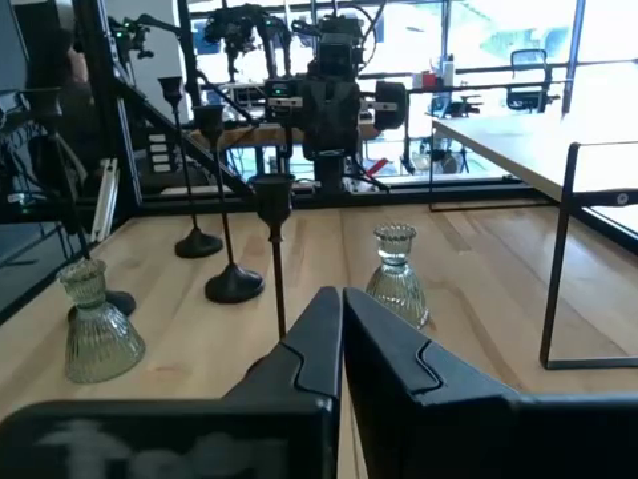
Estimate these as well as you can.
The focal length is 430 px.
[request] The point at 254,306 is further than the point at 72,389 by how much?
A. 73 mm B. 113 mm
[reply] B. 113 mm
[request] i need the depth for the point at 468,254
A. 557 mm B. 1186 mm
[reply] A. 557 mm
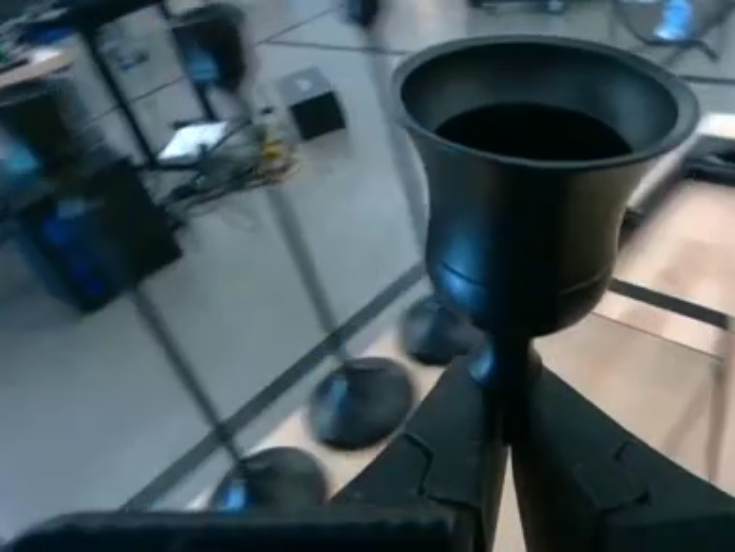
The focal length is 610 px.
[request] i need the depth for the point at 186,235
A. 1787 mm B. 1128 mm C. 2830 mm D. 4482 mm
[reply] C. 2830 mm
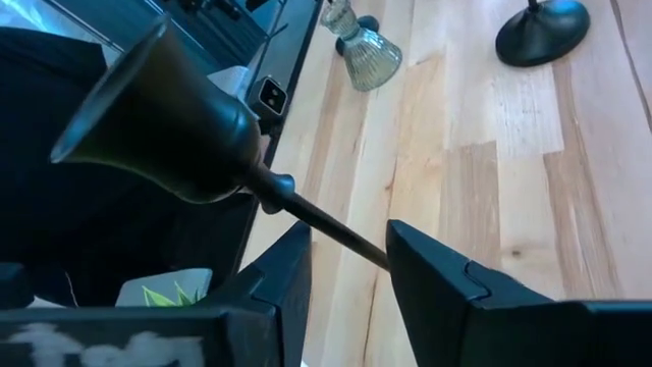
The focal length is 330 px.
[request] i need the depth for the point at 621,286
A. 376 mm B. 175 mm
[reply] B. 175 mm
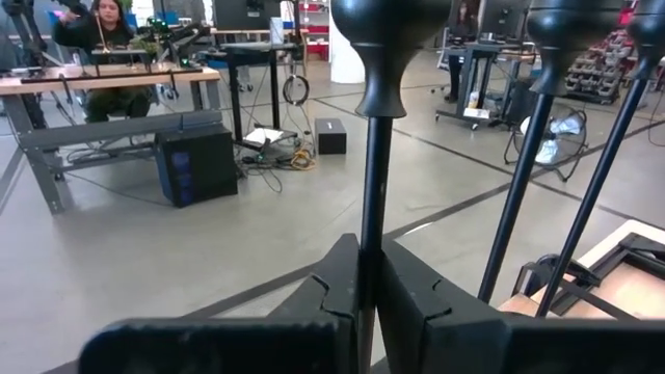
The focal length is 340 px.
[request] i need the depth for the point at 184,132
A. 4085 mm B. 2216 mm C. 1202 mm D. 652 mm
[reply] B. 2216 mm
